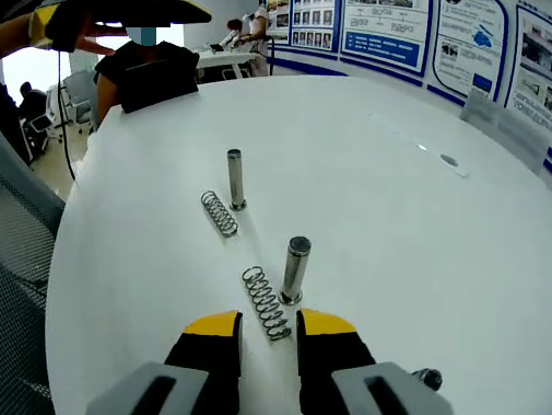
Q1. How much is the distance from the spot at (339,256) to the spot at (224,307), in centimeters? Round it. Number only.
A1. 10

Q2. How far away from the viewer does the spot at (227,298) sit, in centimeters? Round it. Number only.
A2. 15

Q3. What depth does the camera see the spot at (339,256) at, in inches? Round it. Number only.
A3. 7

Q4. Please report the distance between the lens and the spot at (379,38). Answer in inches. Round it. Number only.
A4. 70

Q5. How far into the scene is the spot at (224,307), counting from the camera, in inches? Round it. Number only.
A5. 6

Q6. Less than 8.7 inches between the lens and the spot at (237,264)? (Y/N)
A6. Y

